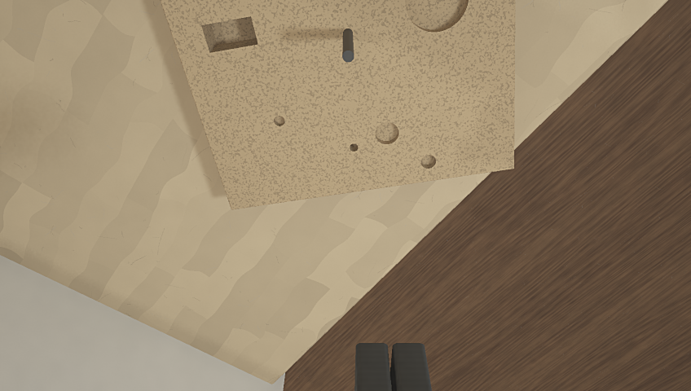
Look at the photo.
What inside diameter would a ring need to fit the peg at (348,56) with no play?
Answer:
0.5 cm.
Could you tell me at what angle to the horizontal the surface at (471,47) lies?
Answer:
0°.
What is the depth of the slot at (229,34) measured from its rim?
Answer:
1.7 cm.
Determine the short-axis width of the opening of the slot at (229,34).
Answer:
1.4 cm.
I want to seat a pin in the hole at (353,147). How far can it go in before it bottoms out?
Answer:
0.6 cm.
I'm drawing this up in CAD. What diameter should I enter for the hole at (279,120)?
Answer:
0.6 cm.
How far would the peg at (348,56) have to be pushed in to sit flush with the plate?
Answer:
4.5 cm.
